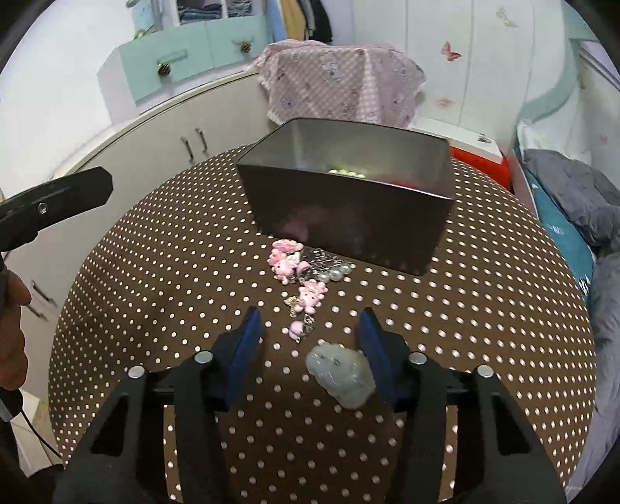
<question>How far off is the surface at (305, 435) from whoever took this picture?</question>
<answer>10.1 centimetres.</answer>
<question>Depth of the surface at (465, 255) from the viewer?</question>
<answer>16.4 centimetres.</answer>
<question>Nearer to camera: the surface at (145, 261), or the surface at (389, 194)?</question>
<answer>The surface at (389, 194).</answer>
